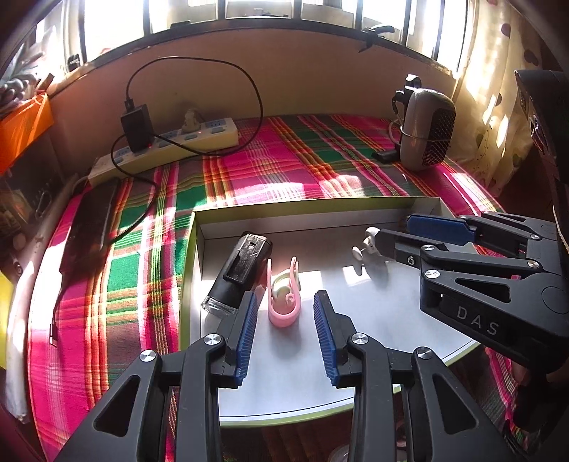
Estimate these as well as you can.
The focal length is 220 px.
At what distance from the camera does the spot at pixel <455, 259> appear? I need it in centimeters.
Depth: 7.9 centimeters.
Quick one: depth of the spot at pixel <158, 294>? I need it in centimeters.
Somewhere near 15.2 centimeters.
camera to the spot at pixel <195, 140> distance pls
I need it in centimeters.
It's roughly 27.4 centimeters from the lens.
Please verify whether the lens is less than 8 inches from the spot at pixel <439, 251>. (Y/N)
Y
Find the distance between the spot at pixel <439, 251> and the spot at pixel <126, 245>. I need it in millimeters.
They're about 257 millimeters apart.
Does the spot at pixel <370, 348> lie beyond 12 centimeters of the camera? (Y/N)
N
